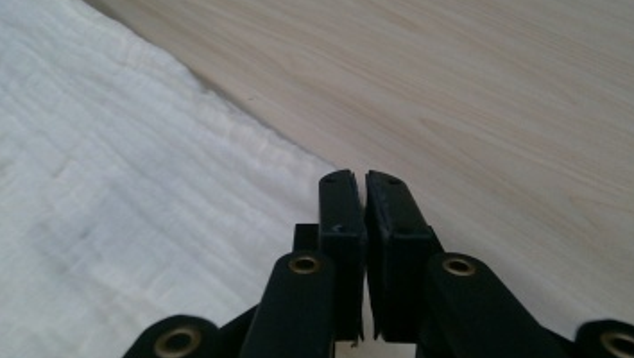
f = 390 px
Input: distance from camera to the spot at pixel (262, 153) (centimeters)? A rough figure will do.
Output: The distance from the camera to the spot at pixel (262, 153) is 19cm.
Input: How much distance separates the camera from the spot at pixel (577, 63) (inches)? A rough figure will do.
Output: The spot at pixel (577, 63) has a depth from the camera of 8in.
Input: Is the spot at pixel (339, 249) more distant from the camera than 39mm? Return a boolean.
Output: true
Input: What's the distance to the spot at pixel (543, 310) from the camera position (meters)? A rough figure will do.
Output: The spot at pixel (543, 310) sits 0.14m from the camera.
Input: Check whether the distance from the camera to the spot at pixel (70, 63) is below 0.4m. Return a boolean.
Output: true
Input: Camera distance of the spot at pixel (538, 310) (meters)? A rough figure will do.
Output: Looking through the camera, the spot at pixel (538, 310) is about 0.14m away.
